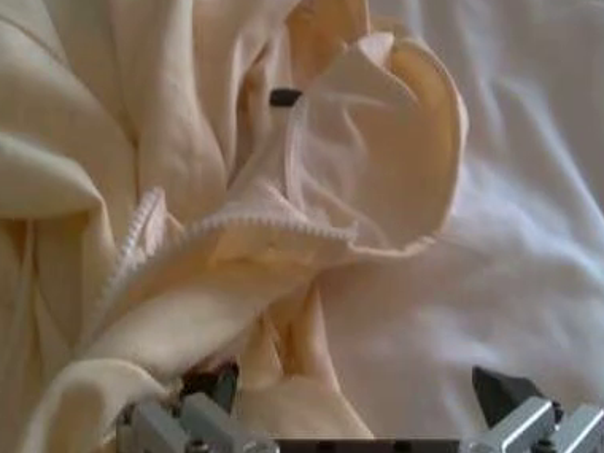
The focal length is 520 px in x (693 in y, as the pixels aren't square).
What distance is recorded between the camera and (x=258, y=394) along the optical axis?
22.1 centimetres

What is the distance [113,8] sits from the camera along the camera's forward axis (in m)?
0.323

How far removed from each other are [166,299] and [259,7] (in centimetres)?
16.4

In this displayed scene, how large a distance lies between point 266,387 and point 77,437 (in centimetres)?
7.7

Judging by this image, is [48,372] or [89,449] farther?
[48,372]

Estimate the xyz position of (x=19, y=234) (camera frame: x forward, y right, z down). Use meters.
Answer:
(0.245, -0.130, 0.003)

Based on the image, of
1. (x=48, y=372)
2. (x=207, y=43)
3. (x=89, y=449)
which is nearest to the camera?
(x=89, y=449)

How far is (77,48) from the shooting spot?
30.5cm

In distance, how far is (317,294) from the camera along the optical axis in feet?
0.798

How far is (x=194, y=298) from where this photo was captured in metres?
0.206

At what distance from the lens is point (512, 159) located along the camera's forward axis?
302 mm

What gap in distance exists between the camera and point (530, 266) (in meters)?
0.260

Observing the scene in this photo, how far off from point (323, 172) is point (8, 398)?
0.150 meters

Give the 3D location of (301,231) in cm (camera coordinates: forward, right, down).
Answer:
(21.6, 0.0, 0.1)

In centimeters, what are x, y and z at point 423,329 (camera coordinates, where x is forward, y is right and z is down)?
(23.7, 5.7, 3.6)

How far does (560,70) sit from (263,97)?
212mm

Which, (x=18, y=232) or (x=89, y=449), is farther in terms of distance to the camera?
(x=18, y=232)

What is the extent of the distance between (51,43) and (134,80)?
0.047 m

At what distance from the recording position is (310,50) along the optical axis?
333 mm

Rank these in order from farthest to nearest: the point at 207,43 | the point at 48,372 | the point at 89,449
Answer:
1. the point at 207,43
2. the point at 48,372
3. the point at 89,449

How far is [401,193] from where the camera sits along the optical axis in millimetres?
251

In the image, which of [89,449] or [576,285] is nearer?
[89,449]

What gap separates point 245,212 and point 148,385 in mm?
62
